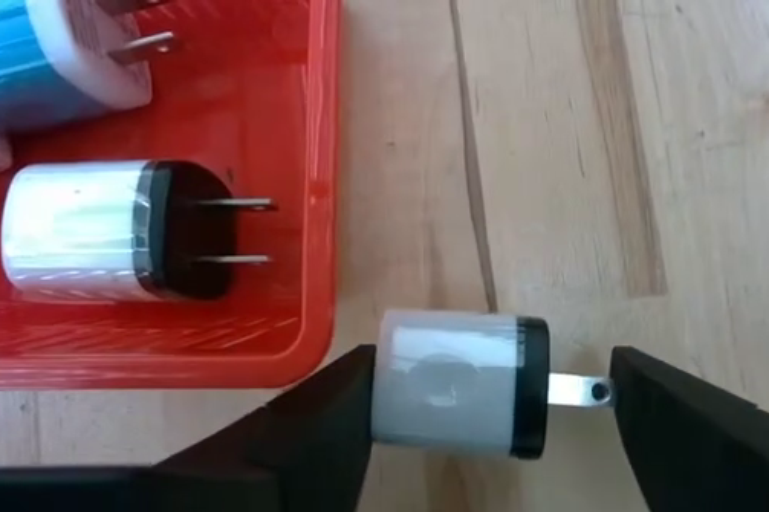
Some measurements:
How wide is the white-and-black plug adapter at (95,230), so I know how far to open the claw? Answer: 30 mm
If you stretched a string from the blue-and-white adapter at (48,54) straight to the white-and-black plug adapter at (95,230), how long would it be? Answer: 42 mm
